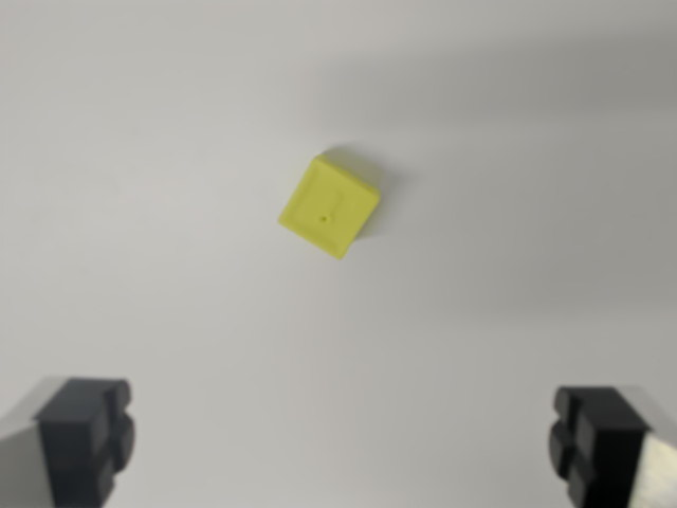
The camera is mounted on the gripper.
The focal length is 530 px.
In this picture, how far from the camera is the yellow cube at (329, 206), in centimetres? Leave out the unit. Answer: 37.5
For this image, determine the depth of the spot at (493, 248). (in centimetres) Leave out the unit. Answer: 43.0
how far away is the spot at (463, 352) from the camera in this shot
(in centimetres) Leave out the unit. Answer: 45.2
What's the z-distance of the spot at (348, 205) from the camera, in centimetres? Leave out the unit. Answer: 37.4
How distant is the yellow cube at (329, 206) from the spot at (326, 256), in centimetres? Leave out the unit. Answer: 7.0
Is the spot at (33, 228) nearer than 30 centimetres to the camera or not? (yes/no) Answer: No.
